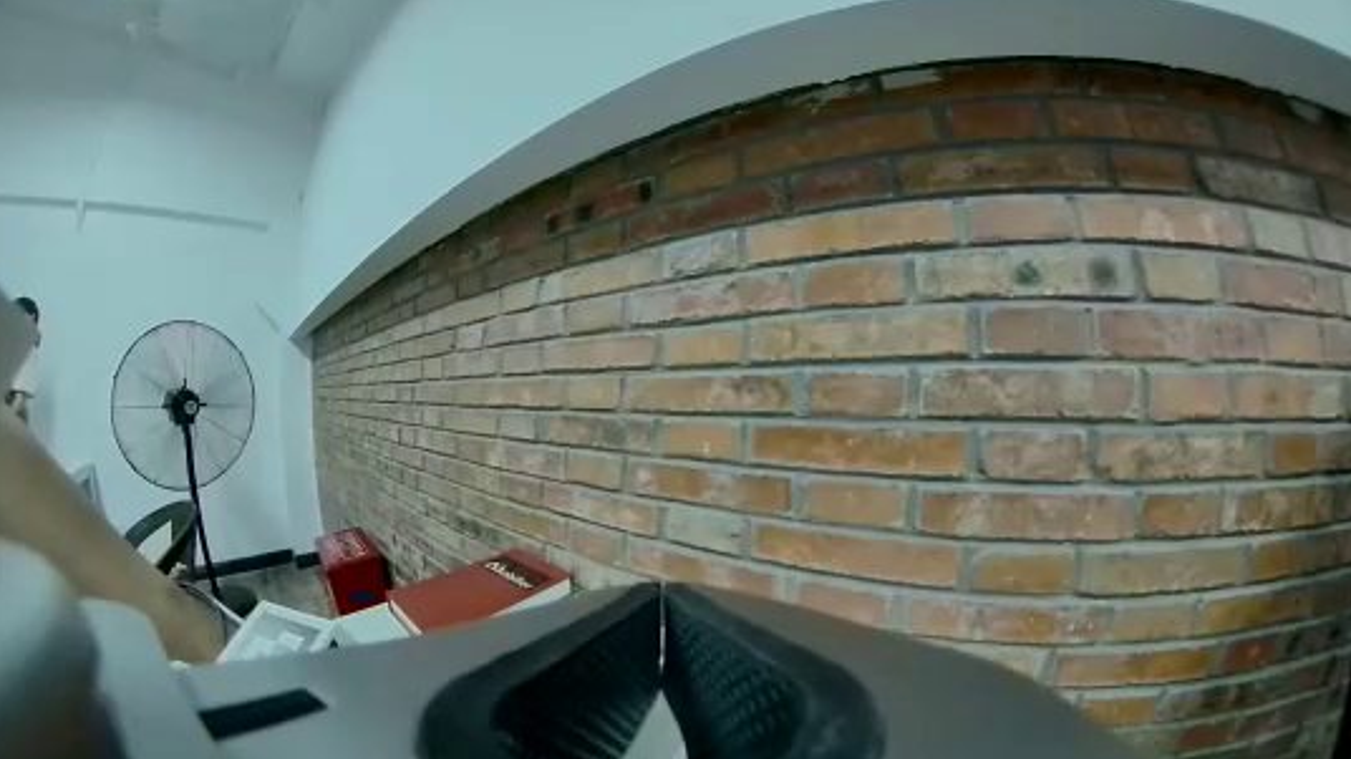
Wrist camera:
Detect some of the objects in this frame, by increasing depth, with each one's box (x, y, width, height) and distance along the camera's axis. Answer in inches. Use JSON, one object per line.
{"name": "red book", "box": [388, 550, 182, 83], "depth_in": 20.9}
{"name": "red box", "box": [315, 530, 71, 85], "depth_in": 37.0}

